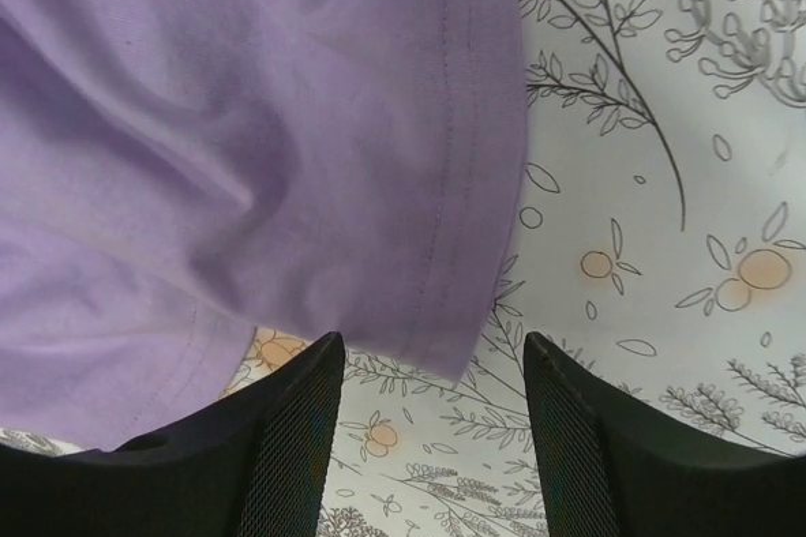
how far ahead of the gripper tips is the lavender cloth seen at (x=265, y=132) along its axis
=> About 0.040 m.
Please say whether the lavender cloth seen at (x=265, y=132) lies to the right of the robot's hand. (Y/N)
=> N.
